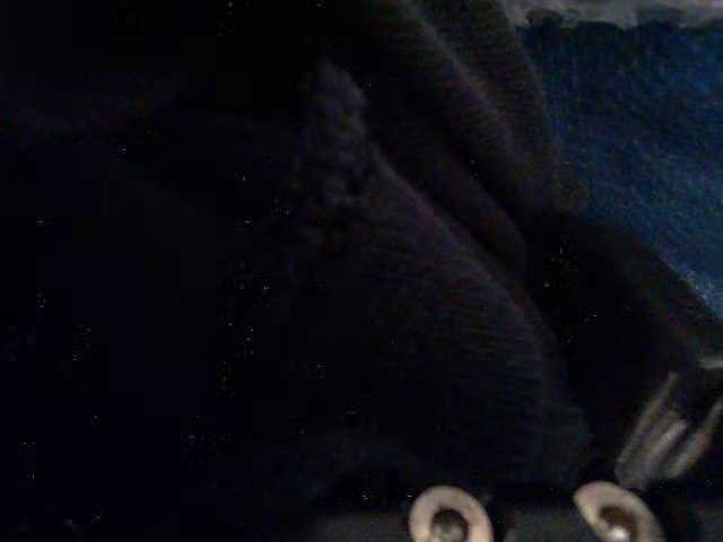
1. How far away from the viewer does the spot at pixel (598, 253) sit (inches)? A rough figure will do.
3 inches
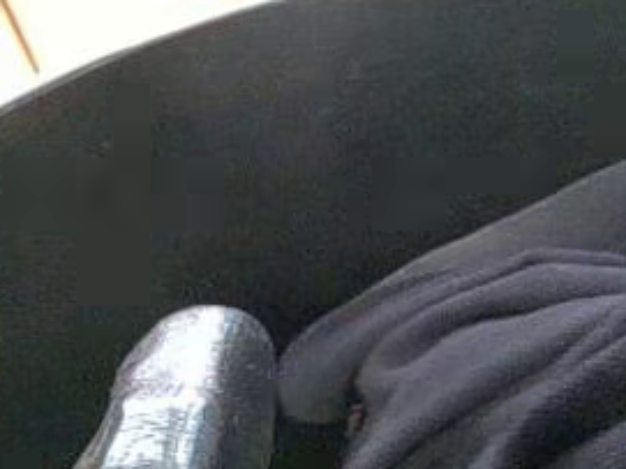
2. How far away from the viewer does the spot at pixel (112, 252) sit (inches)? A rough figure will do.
11 inches
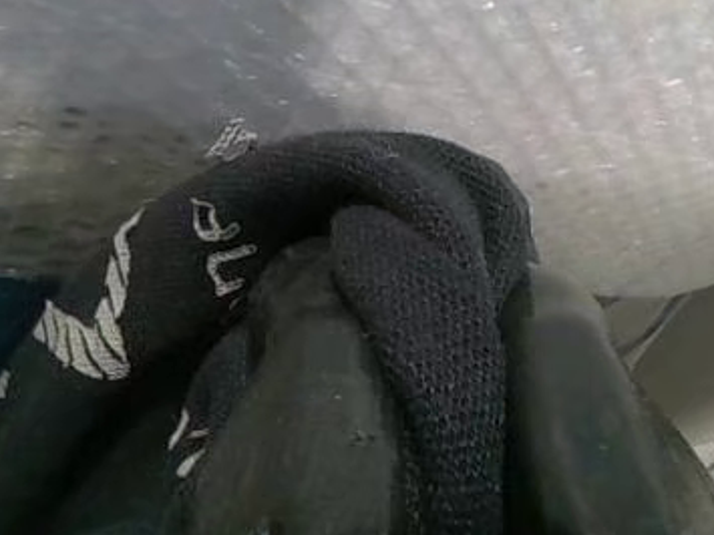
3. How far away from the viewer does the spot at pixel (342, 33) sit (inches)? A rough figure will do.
6 inches
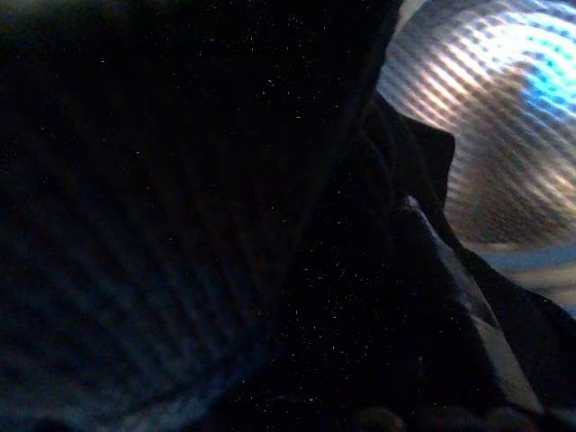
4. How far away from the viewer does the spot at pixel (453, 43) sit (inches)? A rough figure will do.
14 inches
